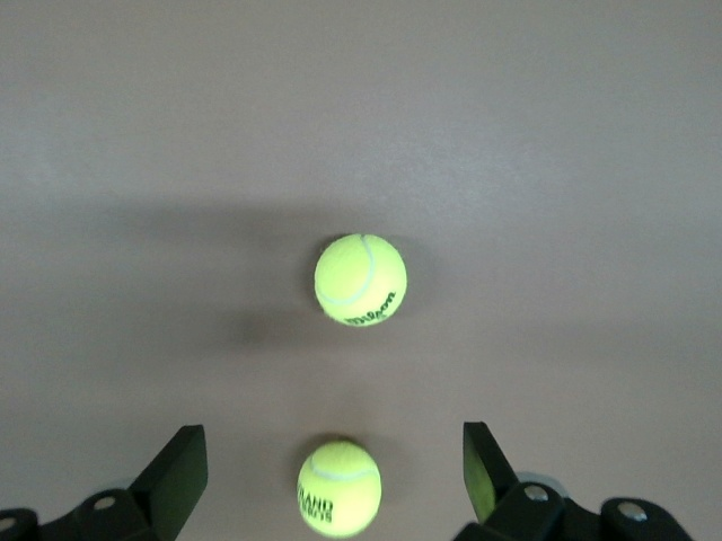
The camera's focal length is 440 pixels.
Give me the direct distance from the point at column 333, row 194 to the point at column 107, row 145. (in millimetres)
Roughly 176 millimetres.
Where along the depth axis is the point at column 445, row 389, counting from the camera? (in millimetres)
Looks like 371 millimetres.
Who's closer to the camera, the point at column 623, row 432 or the point at column 164, row 126?
Going with the point at column 164, row 126.
How far is the point at column 107, row 145 from me, looking through this camera? (in millimetres)
330 millimetres or so.
The point at column 445, row 389 is how far from the point at column 241, row 50? (in millimetres)
Around 313 millimetres, point to point.
